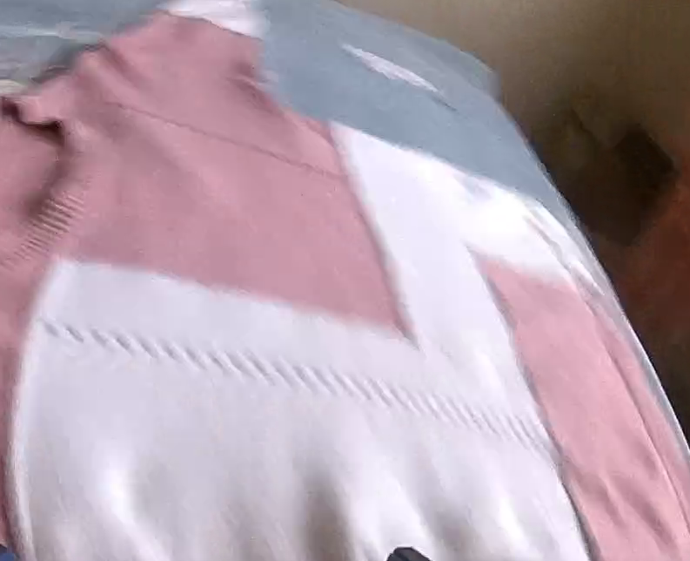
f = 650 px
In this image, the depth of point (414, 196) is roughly 0.535 m.
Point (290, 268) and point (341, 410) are 0.102 m apart.
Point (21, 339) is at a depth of 0.248 m.
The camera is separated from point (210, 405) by 0.270 m.
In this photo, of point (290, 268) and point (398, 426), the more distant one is point (290, 268).
